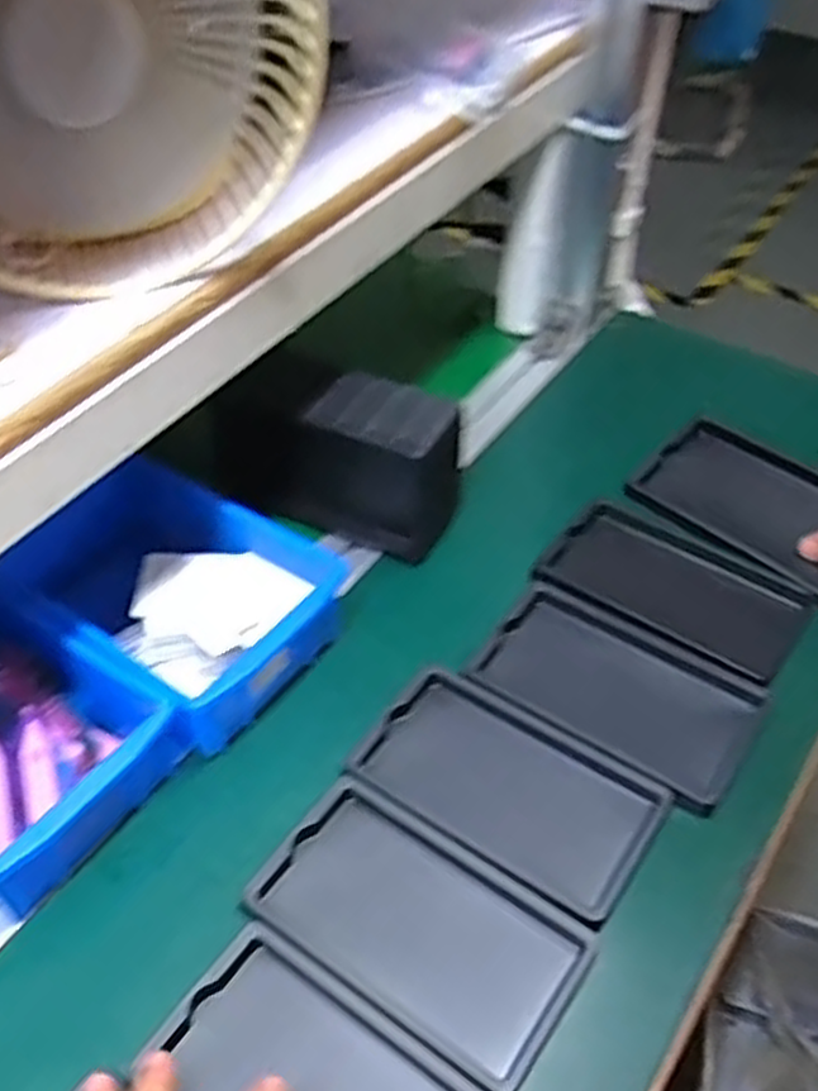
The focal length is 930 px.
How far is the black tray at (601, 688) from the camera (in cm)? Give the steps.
Edge pixels: (505, 623), (743, 761)
Actual size ≈ 16.6 cm
Size in the image = √((743 − 505)² + (761 − 623)²) = 275 px
Distance = focal length × actual size / size in the image = 930 × 16.6 / 275 = 56.1 cm
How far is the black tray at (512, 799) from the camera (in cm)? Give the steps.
Edge pixels: (392, 709), (637, 865)
Actual size ≈ 16.3 cm
Size in the image = √((637 − 392)² + (865 − 709)²) = 290 px
Distance = focal length × actual size / size in the image = 930 × 16.3 / 290 = 52.3 cm
